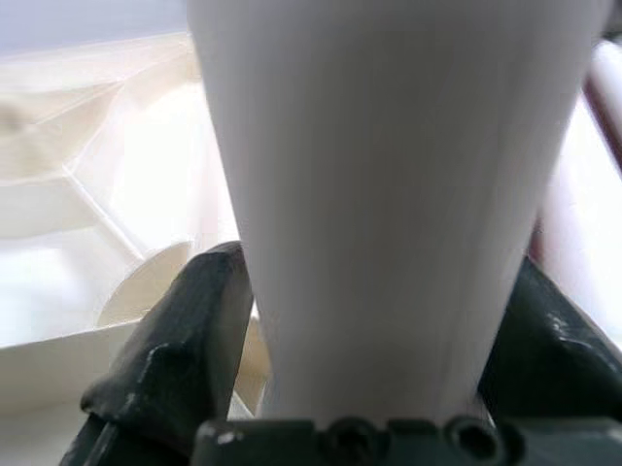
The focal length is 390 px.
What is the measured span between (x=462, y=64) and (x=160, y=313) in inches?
2.45

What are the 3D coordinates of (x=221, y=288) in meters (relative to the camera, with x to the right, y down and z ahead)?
(-0.016, 0.011, 0.069)

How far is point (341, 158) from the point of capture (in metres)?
0.064

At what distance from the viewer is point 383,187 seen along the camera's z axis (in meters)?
0.065

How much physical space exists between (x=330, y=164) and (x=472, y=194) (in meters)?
0.025

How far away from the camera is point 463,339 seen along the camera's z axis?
0.201 feet

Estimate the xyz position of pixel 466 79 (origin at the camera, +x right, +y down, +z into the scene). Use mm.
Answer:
(24, -24, 62)

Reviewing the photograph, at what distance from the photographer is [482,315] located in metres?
0.061

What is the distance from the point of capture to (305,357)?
0.065 metres

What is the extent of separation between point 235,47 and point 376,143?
0.027m

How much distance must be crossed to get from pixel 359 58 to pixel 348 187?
2.0cm

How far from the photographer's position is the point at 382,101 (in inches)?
2.42

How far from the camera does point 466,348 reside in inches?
2.45

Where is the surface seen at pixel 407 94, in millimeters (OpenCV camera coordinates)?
(15, -21, 61)

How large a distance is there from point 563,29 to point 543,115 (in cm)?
1.3

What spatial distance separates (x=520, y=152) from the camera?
0.063 metres

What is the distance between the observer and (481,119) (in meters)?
0.063

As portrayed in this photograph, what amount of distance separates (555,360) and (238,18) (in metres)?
0.071
